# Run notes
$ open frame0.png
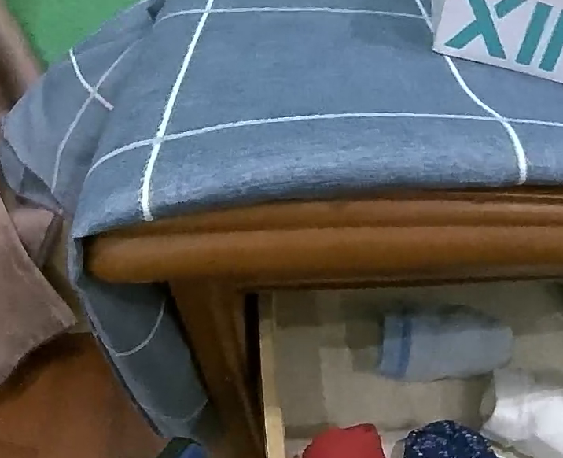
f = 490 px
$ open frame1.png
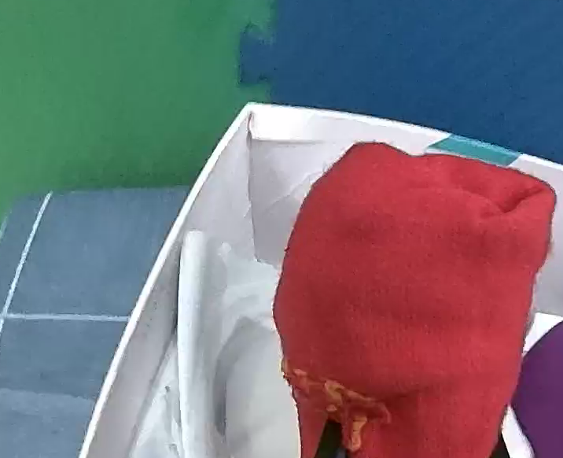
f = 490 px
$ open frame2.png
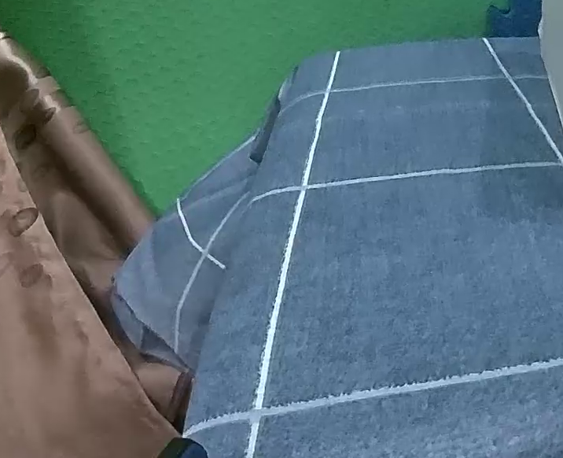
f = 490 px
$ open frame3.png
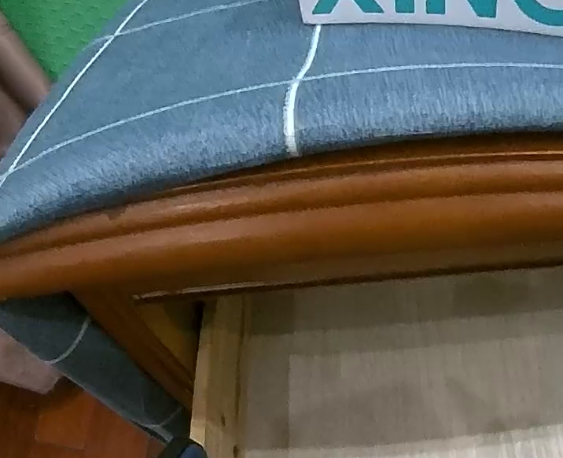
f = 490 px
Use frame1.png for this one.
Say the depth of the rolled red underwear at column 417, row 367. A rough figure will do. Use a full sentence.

Relative to the camera, the rolled red underwear at column 417, row 367 sits at a depth of 0.08 meters.

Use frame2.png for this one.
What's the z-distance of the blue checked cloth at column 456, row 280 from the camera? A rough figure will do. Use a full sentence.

The blue checked cloth at column 456, row 280 appears at a camera distance of 0.16 meters.

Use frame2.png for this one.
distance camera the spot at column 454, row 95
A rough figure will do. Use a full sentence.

The estimated depth of the spot at column 454, row 95 from the camera is 0.29 meters.

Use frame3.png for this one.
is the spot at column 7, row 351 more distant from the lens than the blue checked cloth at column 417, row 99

yes

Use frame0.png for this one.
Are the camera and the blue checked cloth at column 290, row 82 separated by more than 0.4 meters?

no

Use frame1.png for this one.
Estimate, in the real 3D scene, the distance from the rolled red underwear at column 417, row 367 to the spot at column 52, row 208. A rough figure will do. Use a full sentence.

The estimated distance from the spot at column 52, row 208 to the rolled red underwear at column 417, row 367 is 0.33 meters.

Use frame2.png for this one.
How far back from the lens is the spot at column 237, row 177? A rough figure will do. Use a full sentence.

Looking through the camera, the spot at column 237, row 177 is about 0.50 meters away.

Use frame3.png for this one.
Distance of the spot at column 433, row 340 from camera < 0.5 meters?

yes

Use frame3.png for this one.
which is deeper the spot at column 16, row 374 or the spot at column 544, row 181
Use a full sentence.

Of the spot at column 16, row 374 and the spot at column 544, row 181, the one with the larger depth is the spot at column 16, row 374.

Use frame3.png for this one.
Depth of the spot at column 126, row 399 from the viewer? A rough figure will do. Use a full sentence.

The range from the camera to the spot at column 126, row 399 is 0.31 meters.

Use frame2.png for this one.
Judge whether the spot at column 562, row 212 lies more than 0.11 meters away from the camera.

yes

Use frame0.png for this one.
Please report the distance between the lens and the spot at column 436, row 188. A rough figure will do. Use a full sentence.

The scene depth at the spot at column 436, row 188 is 0.16 meters.

